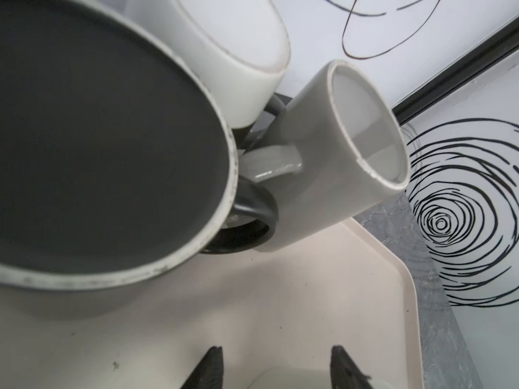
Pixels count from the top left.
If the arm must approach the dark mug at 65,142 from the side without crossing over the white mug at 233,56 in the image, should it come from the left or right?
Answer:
left
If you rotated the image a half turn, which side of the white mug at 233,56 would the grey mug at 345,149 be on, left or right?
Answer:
left
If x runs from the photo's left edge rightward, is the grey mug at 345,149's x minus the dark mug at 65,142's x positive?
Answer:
yes
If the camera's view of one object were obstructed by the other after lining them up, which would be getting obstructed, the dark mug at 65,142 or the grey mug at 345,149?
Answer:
the grey mug
